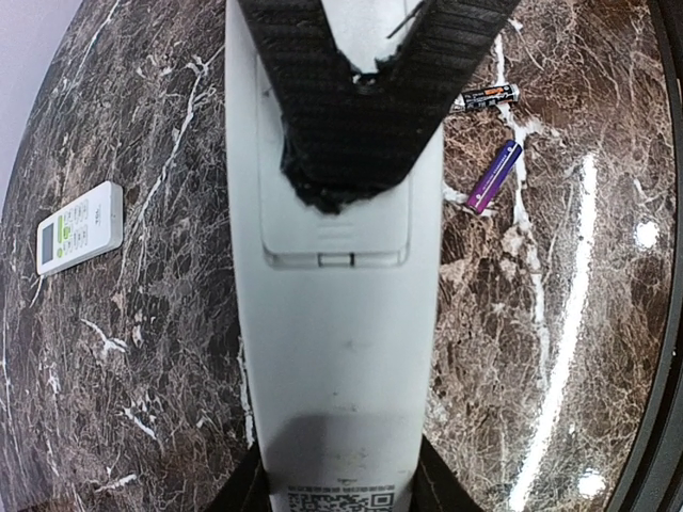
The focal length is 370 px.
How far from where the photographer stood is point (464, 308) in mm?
174

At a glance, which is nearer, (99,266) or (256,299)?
(256,299)

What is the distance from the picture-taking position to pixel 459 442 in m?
0.165

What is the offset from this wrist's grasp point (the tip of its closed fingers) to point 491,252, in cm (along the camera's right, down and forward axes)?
(7.7, -5.7, 8.0)

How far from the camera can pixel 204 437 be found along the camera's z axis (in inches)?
8.48

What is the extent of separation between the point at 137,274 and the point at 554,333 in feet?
0.903

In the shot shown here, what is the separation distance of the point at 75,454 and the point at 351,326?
37.9cm

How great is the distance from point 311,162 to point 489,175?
14.4cm

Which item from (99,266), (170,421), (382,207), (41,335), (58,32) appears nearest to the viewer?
(382,207)

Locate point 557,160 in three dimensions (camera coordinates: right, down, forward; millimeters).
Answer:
(119, -51, 164)

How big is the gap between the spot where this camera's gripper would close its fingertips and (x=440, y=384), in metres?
0.097

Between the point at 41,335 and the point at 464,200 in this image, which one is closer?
the point at 464,200

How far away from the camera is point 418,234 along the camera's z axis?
6.2cm

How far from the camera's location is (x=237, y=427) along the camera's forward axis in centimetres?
20.8

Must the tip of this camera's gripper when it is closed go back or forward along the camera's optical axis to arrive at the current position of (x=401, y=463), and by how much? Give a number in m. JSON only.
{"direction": "back", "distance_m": 0.022}

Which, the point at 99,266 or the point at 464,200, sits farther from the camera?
the point at 99,266

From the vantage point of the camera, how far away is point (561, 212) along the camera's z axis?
16.1 centimetres

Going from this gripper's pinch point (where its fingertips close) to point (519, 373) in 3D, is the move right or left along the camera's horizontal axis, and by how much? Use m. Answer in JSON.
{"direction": "right", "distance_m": 0.091}

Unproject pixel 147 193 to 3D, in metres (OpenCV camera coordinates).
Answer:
(-0.143, -0.049, 0.256)

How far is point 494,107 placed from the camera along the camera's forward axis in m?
0.178

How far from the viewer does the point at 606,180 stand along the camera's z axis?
153 millimetres

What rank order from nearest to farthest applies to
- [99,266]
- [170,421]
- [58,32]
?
[170,421] → [99,266] → [58,32]

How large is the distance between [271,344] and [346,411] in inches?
0.79

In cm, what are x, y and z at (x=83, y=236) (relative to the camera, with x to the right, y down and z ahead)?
(-20.7, -1.8, 25.6)

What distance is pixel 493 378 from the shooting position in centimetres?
16.4

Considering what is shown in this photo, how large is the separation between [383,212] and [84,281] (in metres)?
0.315
